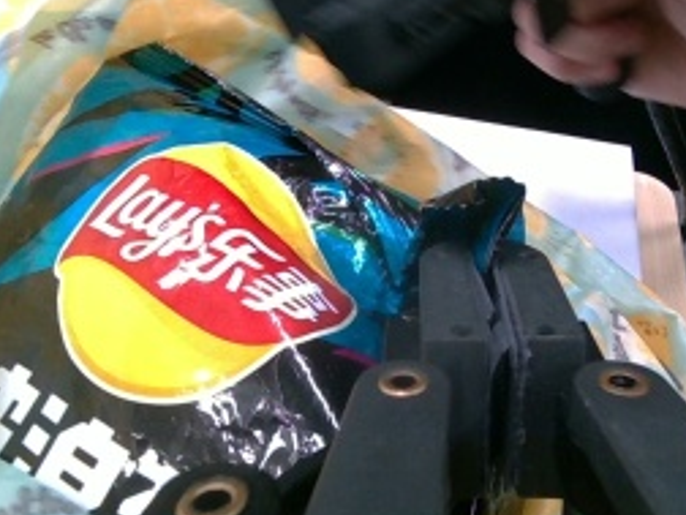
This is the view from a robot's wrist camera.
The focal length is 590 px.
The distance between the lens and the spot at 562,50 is 22.5 centimeters.
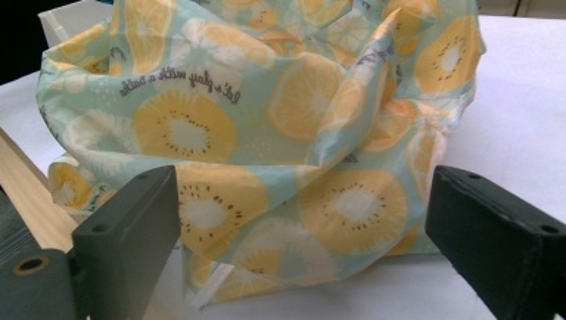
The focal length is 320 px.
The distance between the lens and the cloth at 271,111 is 13.9 centimeters.
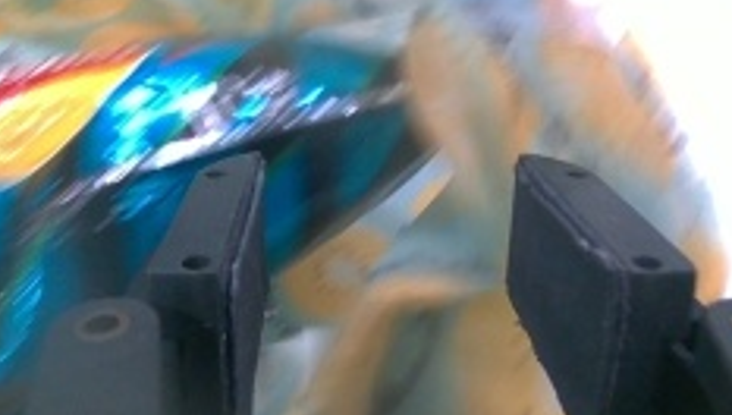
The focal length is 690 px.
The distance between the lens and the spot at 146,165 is 13.8 centimeters.
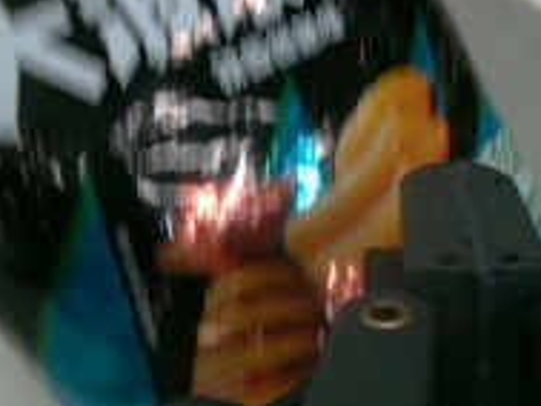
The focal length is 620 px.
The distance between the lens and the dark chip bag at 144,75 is 13.2 centimeters.
